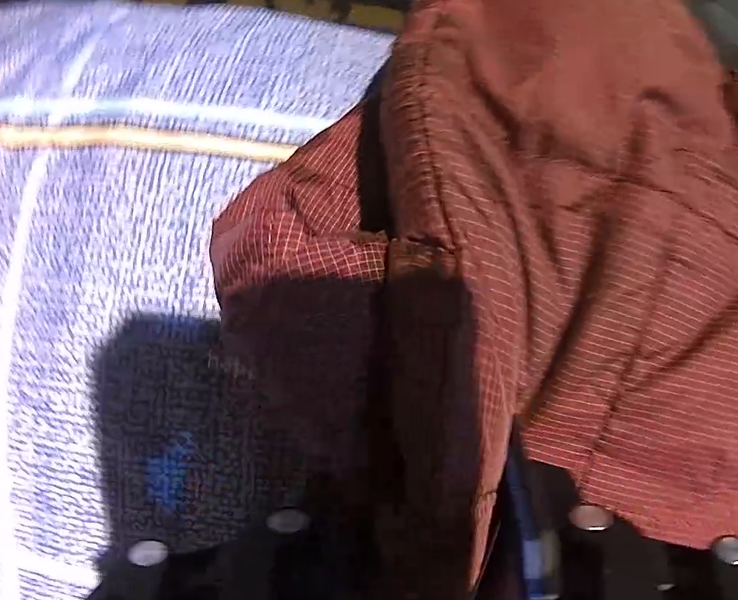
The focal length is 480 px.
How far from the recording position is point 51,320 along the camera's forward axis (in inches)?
5.52

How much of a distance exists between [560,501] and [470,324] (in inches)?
1.44

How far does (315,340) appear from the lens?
0.100 m

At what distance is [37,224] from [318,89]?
0.122 metres

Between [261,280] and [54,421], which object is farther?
[54,421]

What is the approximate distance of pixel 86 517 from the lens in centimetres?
13.3

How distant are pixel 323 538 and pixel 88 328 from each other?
11.9 cm

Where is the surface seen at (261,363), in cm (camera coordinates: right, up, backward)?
(-2.4, -1.4, -10.3)

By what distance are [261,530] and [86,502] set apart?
0.370 feet

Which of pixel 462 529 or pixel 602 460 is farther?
pixel 602 460

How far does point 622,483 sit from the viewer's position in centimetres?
12.9

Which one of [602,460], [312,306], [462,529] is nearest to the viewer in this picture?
[462,529]

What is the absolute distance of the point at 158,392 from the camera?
14.6 cm

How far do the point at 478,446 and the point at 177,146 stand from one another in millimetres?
146

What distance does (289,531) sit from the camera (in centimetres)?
6.7

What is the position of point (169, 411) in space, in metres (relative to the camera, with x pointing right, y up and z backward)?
(-0.067, -0.036, -0.146)

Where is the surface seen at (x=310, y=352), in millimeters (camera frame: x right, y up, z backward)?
(-13, -11, -100)

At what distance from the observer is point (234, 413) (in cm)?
15.0

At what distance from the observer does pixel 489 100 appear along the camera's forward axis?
122 mm

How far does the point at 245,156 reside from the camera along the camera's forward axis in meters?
0.166

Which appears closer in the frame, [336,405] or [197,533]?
[336,405]

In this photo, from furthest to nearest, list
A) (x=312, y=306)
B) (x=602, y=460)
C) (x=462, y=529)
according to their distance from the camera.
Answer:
(x=602, y=460)
(x=312, y=306)
(x=462, y=529)

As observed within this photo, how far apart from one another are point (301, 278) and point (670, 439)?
12.7 cm
